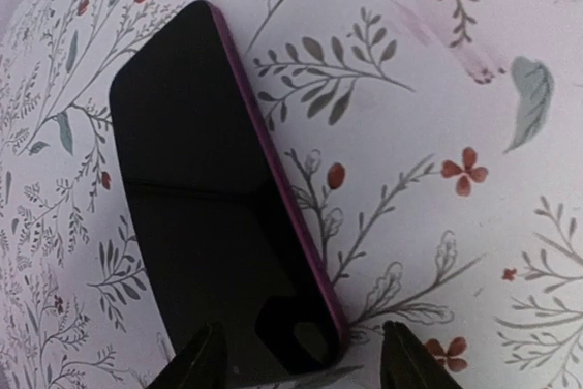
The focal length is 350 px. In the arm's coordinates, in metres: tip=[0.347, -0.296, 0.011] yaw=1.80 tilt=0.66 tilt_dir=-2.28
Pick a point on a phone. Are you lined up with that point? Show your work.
Phone: at (231, 257)
Where the gripper would land if lowered vertically: (310, 334)
Gap right in the image ≈ -0.029 m
Gap up in the image ≈ 0.021 m
Image right, in the arm's axes = (cos(yaw), sin(yaw)) = (cos(1.80), sin(1.80)) = (-0.227, 0.974)
Image up, in the arm's axes = (-sin(yaw), cos(yaw)) = (-0.974, -0.227)
Move = gap right × image right + gap up × image up = -0.029 × (-0.227, 0.974) + 0.021 × (-0.974, -0.227) = (-0.014, -0.033) m
Goal = tip + move = (0.347, -0.296) + (-0.014, -0.033) = (0.333, -0.329) m
Distance to move = √((-0.014)² + (-0.033)²) = 0.036 m
Lined up (within 0.02 m)? 0.036 ≥ 0.02, so no
